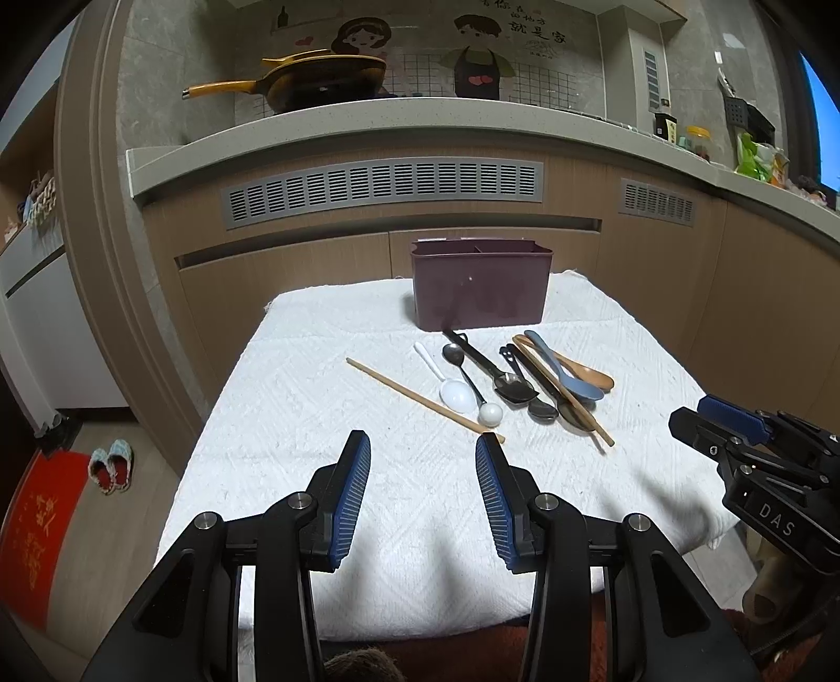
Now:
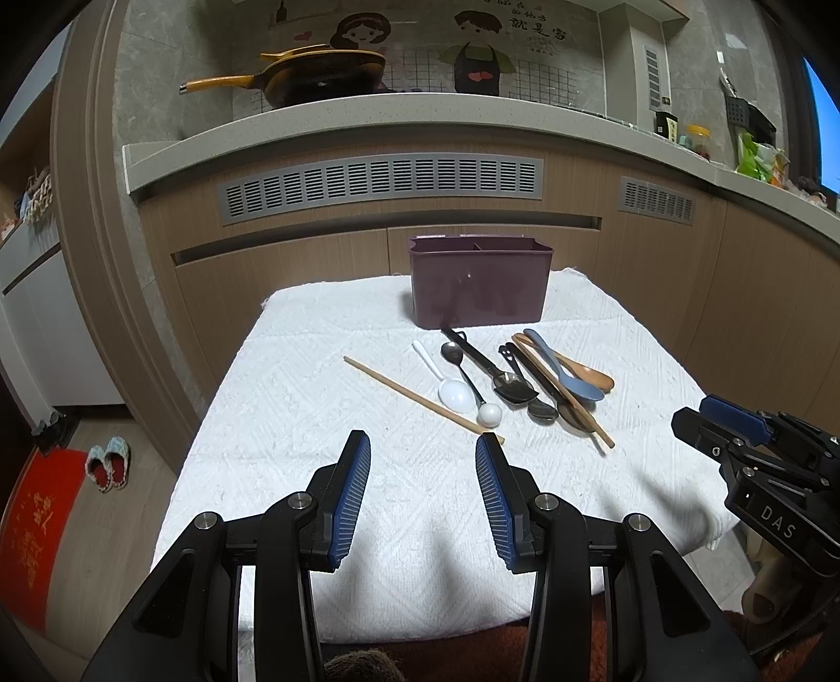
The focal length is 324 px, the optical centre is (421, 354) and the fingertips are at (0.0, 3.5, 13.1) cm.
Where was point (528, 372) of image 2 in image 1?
[529, 372]
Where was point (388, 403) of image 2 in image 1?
[390, 403]
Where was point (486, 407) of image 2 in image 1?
[487, 407]
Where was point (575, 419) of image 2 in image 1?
[575, 418]
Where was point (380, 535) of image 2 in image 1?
[382, 533]
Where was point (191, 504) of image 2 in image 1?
[195, 503]
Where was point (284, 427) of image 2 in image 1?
[287, 427]
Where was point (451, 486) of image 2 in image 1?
[452, 484]
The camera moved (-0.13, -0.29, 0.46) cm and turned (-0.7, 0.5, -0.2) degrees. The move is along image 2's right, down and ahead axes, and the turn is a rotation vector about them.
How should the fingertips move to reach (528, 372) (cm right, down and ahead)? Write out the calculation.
Same point in image 1: (529, 372)
Lens distortion: small
Without the rotation = (529, 372) rotated by (0.7, -0.5, 0.2) degrees = (526, 368)
Shift in y = 368 − 372 = -4 px, too small to triangulate
Estimated depth ≈ 34.8 cm
Right of the camera ≈ 12.0 cm
Down from the camera ≈ 2.0 cm
Offset = (right, down, depth) − fingertips = (12.0, 2.0, 34.8) − (0.0, 3.5, 13.1) = (12.0, -1.5, 21.7) cm
Between the fingers? no
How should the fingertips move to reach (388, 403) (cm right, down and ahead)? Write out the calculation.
Same point in image 1: (390, 403)
Lens distortion: small
Without the rotation = (390, 403) rotated by (0.7, -0.5, 0.2) degrees = (387, 399)
Shift in y = 399 − 403 = -4 px, too small to triangulate
Estimated depth ≈ 31.5 cm
Right of the camera = (x − centre x) × depth ÷ focal length = (388 − 421) × 31.5 ÷ 324 = -3.2 cm
Down from the camera = (y − centre y) × depth ÷ focal length = (403 − 354) × 31.5 ÷ 324 = 4.8 cm
Offset = (right, down, depth) − fingertips = (-3.2, 4.8, 31.5) − (0.0, 3.5, 13.1) = (-3.2, 1.3, 18.4) cm
Between the fingers? no
